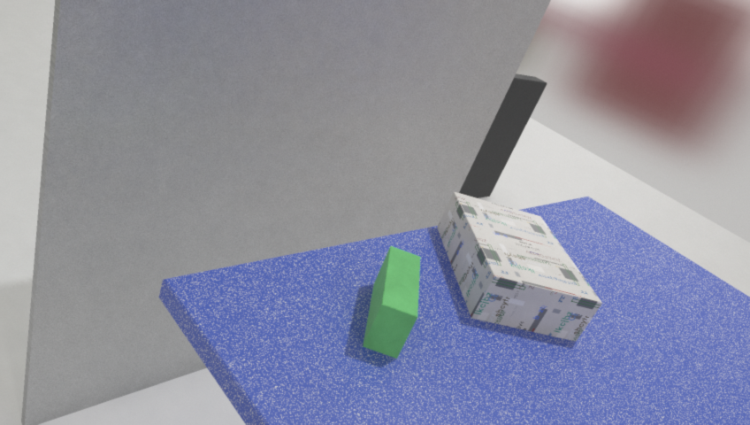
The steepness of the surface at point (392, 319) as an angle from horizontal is 90 degrees.
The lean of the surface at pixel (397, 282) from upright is 90 degrees.
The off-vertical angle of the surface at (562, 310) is 0 degrees.
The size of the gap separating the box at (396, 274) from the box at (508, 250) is 10.0 cm.
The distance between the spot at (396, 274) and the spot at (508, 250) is 22.7 cm.
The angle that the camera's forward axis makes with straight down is 64 degrees.
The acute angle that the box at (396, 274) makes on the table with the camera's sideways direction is 84 degrees.
